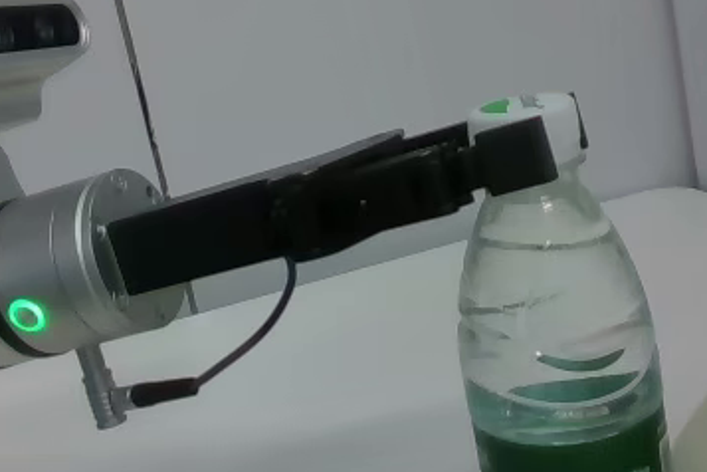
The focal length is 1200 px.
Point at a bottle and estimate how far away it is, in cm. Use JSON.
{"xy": [557, 346], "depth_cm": 34.6}
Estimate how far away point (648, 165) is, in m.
0.874
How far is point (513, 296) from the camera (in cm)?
35.0
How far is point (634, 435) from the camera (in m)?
0.350
